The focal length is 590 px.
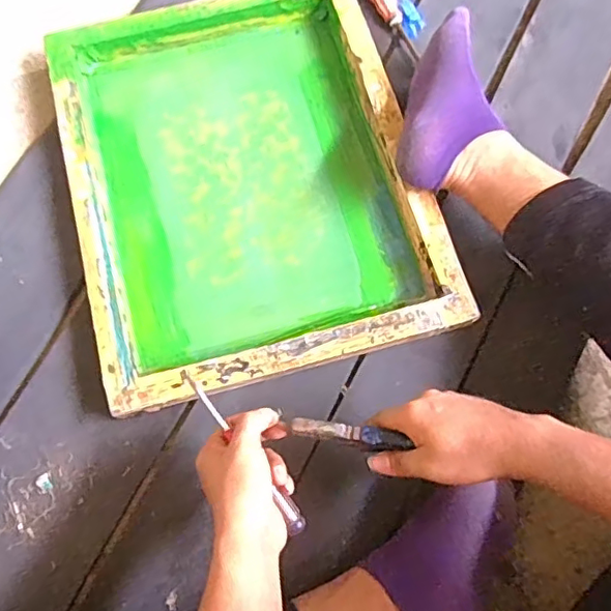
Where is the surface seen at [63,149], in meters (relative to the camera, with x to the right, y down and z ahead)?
(-0.290, -0.187, 0.685)

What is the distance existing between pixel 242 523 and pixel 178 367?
21.3cm

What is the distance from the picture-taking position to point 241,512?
1.530ft

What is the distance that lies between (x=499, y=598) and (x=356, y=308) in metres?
0.32

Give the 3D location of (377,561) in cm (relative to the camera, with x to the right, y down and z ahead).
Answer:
(7.2, 25.8, 59.7)

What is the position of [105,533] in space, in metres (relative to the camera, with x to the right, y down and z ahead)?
(-0.212, 0.241, 0.608)

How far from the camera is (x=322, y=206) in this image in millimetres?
726

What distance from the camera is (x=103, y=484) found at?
62.4 centimetres

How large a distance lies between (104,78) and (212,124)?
0.16 m

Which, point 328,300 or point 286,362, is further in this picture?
point 328,300

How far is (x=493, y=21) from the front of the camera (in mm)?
822

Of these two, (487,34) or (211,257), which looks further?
(487,34)

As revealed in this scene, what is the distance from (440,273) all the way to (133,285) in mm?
352

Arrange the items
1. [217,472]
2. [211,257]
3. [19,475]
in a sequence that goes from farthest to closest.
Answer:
1. [211,257]
2. [19,475]
3. [217,472]

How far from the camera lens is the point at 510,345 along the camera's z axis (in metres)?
0.69

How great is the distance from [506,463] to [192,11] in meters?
0.66

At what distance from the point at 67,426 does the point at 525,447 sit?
46.9cm

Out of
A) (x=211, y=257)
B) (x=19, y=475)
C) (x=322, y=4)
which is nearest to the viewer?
(x=19, y=475)

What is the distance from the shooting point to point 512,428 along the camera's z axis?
0.47 meters

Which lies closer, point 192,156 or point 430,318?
point 430,318

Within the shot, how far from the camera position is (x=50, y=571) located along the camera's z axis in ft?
1.92

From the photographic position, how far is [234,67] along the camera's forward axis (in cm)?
78.9

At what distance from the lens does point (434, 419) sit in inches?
19.46
